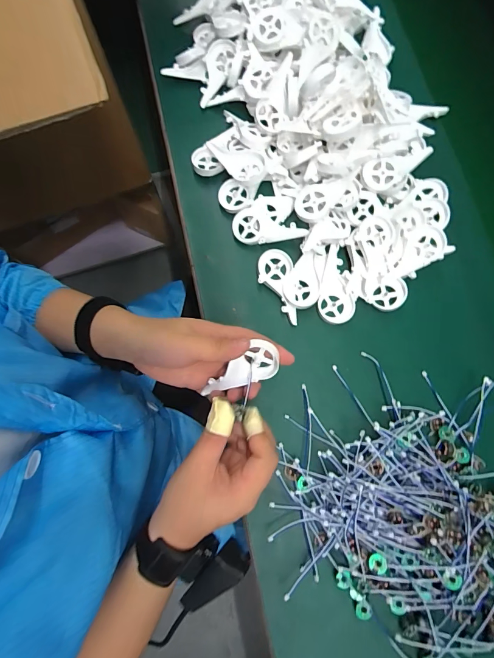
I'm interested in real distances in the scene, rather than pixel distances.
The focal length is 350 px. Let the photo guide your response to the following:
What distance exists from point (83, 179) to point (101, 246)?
1.802 ft

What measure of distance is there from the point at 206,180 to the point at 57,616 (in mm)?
471

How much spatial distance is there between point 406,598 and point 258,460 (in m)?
0.240

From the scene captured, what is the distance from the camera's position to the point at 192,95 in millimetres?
504

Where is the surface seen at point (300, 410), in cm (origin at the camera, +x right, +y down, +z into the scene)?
(6.2, 9.5, 40.9)

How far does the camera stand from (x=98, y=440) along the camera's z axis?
318 millimetres

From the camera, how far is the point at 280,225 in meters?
0.443

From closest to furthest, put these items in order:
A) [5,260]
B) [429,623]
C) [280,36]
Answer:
[429,623] → [5,260] → [280,36]

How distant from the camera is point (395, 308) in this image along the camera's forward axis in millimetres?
430

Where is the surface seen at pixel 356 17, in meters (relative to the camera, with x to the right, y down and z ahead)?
(0.159, -0.454, 0.510)

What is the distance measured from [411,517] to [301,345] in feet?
0.699

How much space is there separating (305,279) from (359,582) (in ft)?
1.093

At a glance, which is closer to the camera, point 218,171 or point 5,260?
point 5,260

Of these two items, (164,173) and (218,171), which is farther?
(164,173)

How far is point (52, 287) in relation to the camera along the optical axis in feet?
1.285

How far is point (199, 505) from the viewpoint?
0.287m

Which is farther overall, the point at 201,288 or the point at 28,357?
the point at 201,288

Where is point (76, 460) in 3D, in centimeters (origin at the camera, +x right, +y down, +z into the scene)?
(-14.3, 11.0, 29.4)

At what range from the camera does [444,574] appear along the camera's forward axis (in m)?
0.341

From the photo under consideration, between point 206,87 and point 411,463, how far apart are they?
0.552 meters

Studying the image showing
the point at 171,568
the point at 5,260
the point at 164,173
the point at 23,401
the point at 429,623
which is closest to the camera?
the point at 23,401

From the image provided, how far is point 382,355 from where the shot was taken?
42.1cm

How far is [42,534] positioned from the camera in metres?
0.243
